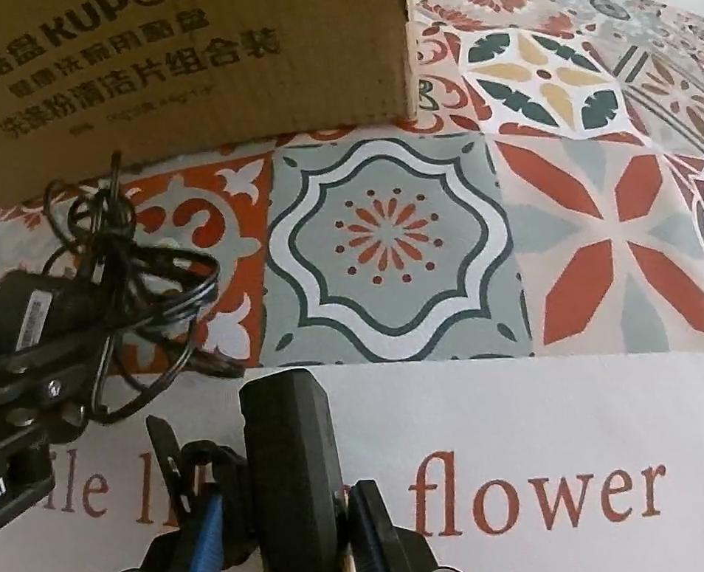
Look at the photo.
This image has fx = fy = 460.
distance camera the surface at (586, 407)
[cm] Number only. 13.1
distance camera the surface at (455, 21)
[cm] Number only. 23.6
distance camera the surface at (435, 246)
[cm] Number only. 16.4
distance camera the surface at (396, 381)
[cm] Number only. 14.2
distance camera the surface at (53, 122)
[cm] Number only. 16.4
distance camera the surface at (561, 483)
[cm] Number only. 12.1
